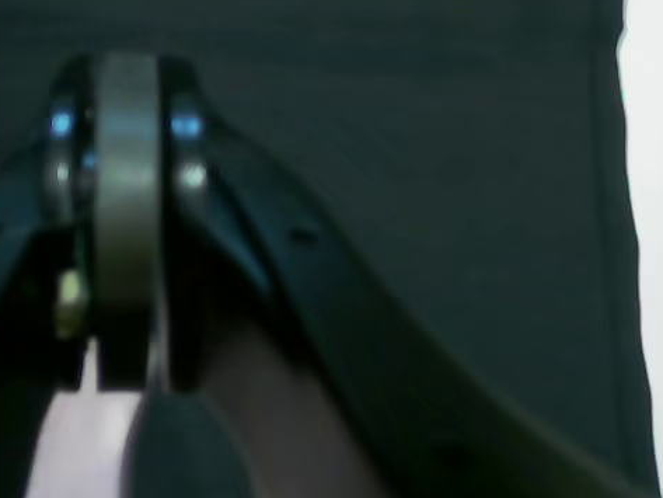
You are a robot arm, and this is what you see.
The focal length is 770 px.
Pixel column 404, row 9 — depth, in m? 0.248
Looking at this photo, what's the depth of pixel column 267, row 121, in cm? 22.5
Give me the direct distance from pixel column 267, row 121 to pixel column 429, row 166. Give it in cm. 5.7
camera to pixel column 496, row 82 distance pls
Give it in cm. 26.6
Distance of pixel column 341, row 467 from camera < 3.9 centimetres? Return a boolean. False
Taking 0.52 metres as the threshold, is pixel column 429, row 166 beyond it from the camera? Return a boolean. False
